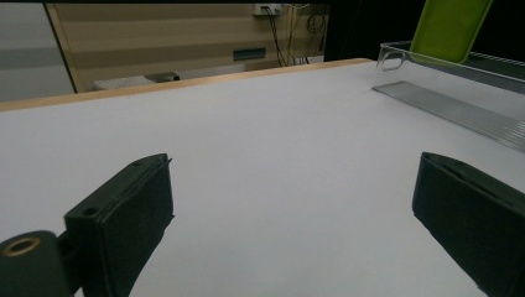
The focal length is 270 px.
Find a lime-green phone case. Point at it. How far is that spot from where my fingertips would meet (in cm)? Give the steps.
Where the fingertips would meet: pixel (285, 166), depth ≈ 11.4 cm
Lime-green phone case: pixel (452, 17), depth ≈ 37.2 cm
Forward = object depth − fingertip depth = 37.2 − 11.4 = 25.8 cm
Right of the fingertips ≈ 25.5 cm
Down from the fingertips ≈ -19.0 cm
Distance = √(forward² + right² + down²) = √(25.8² + 25.5² + (-19.0)²) = 40.9 cm
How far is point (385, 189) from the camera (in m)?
0.236
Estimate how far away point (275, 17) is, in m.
1.544
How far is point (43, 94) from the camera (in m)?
1.175
